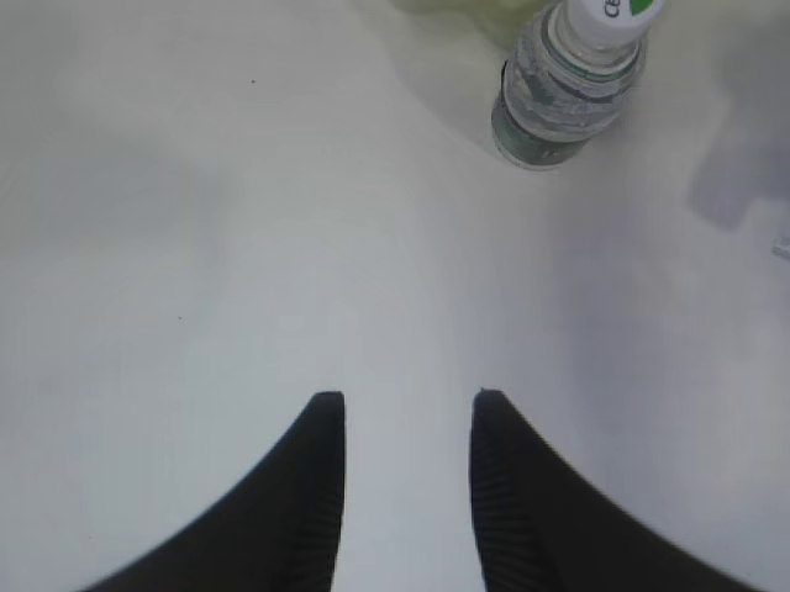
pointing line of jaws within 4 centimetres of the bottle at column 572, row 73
no
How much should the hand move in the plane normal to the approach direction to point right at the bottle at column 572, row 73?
6.9 centimetres right, 6.4 centimetres up
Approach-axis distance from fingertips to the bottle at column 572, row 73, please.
about 16.5 centimetres
